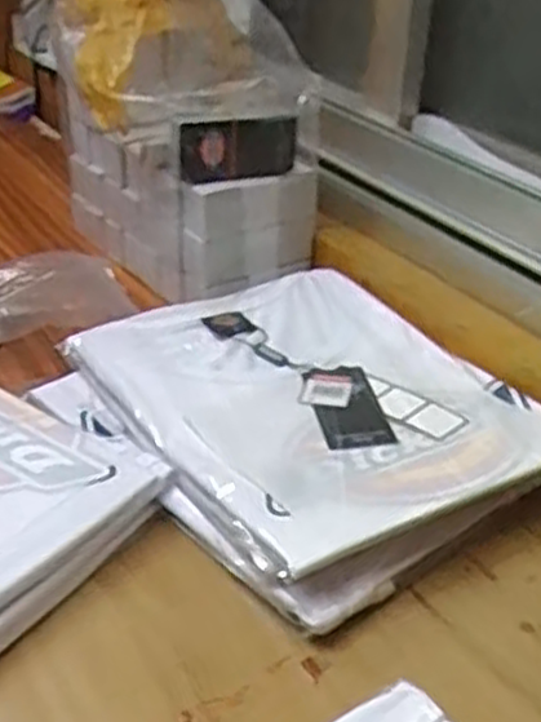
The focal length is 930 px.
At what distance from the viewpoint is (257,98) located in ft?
2.760

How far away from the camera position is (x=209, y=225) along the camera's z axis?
823 mm

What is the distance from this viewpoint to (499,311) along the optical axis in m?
0.774

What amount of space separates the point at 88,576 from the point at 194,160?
379mm

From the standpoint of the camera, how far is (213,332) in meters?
0.779

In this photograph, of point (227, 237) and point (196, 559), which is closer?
point (196, 559)

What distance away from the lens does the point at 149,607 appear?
1.810ft

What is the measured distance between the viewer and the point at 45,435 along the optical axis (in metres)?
0.636

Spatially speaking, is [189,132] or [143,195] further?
[143,195]

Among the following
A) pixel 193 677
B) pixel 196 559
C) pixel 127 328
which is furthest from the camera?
pixel 127 328

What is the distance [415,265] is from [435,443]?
0.250 metres

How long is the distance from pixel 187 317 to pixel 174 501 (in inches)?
8.33

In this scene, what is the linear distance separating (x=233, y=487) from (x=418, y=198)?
38.4 centimetres

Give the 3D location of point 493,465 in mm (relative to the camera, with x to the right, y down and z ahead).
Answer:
(149, 70, 621)

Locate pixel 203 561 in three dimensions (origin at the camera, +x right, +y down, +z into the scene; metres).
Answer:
(-0.043, 0.127, 0.583)

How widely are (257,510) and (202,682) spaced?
0.112m

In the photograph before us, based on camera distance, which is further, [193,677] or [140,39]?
[140,39]

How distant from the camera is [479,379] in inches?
29.17

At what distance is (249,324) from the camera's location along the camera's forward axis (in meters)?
0.786

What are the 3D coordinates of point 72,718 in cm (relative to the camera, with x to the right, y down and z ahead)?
(-10.8, 19.6, 49.5)

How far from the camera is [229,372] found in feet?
2.400

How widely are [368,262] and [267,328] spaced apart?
146 mm

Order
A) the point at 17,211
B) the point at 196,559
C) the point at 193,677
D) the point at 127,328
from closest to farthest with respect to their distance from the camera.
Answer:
the point at 193,677 < the point at 196,559 < the point at 127,328 < the point at 17,211
